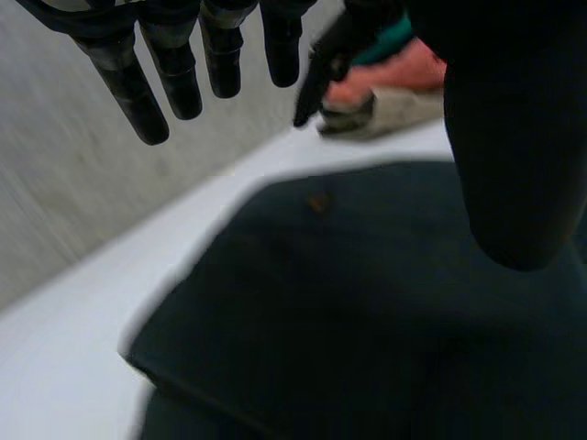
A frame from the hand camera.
camera range to the point at (69, 51) - 566 mm
camera range to the point at (16, 380) - 331 mm
camera range to the point at (74, 233) - 588 mm
camera range to the point at (45, 126) - 552 mm
camera range to the point at (324, 116) - 602 mm
camera range to the point at (335, 157) - 528 mm
estimated depth of the point at (111, 115) - 614 mm
